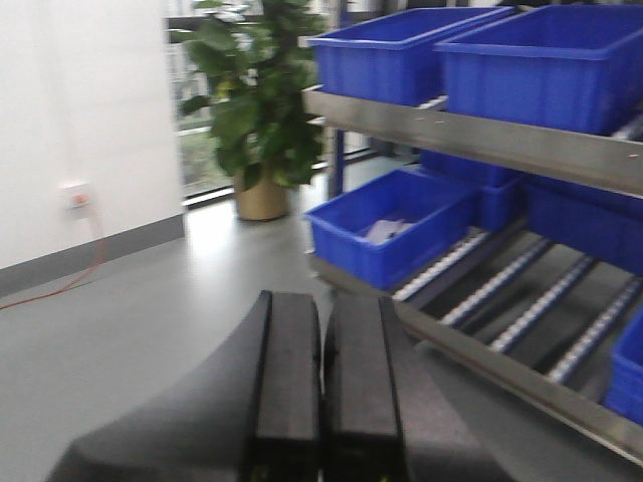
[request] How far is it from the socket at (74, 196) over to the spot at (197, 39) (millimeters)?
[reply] approximately 818 millimeters
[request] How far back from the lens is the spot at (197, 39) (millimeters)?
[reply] approximately 2100 millimeters
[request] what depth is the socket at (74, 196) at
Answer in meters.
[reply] approximately 2.033 meters
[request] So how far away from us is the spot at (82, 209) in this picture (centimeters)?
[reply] approximately 205.6 centimeters
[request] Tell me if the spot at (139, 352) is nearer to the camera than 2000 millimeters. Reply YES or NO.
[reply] YES
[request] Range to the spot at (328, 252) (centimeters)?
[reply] approximately 164.8 centimeters
